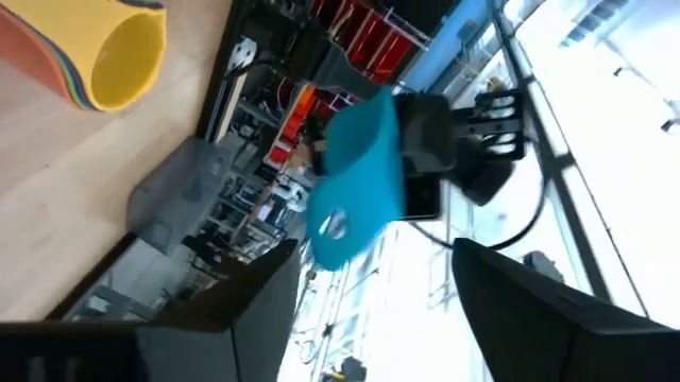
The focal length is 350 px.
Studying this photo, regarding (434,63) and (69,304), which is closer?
(69,304)

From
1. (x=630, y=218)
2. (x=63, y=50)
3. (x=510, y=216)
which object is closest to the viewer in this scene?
(x=63, y=50)

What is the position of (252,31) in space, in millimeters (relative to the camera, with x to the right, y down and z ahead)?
(-130, -236, 499)

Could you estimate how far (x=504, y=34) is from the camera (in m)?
3.855

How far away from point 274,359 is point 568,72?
4300 millimetres

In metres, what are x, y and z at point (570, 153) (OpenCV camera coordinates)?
(1.369, -0.241, 2.055)

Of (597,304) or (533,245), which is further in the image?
(533,245)

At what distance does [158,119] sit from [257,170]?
11.196ft

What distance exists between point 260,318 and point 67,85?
20.5 cm

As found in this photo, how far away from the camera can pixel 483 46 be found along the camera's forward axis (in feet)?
14.029

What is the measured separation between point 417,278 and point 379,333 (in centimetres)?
77.4

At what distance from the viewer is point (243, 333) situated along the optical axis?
0.204 ft

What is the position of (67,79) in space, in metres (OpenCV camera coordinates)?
(-0.151, -0.063, 0.189)

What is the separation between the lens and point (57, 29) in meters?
0.163

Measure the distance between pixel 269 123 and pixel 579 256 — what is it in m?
3.034

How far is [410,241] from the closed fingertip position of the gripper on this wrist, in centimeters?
463.1

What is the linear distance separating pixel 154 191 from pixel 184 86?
0.539ft

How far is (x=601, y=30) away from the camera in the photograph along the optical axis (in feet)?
10.790

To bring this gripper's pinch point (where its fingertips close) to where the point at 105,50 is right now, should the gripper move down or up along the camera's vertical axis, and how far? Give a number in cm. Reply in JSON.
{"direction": "up", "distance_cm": 11.6}

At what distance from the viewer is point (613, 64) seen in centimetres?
306.3

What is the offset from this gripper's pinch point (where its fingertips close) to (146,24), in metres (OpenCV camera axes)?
(-0.140, -0.130, 0.118)

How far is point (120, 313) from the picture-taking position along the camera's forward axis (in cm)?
241.5

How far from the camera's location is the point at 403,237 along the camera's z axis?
15.557ft

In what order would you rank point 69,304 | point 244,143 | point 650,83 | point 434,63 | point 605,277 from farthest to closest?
point 434,63 > point 244,143 > point 650,83 > point 605,277 > point 69,304

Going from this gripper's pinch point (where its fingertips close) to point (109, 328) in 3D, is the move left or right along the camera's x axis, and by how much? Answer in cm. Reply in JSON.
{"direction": "left", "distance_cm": 3.5}

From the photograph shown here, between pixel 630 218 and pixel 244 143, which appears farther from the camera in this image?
pixel 244 143

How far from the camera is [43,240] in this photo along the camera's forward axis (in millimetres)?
361
